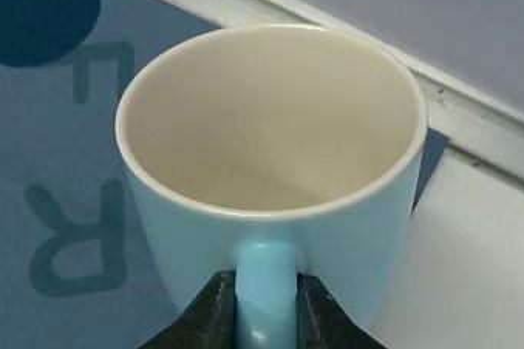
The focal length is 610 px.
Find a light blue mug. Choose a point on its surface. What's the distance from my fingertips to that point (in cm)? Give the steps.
Where the fingertips would meet: pixel (265, 285), depth ≈ 14.9 cm
Light blue mug: pixel (272, 139), depth ≈ 20.2 cm
Forward = object depth - fingertip depth = 20.2 - 14.9 = 5.3 cm
Right of the fingertips ≈ 0.3 cm
Down from the fingertips ≈ -4.1 cm
Total distance = √(forward² + right² + down²) = √(5.3² + 0.3² + (-4.1)²) = 6.7 cm
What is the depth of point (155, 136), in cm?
17.0
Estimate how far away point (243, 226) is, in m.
0.136
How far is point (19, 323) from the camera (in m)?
0.265
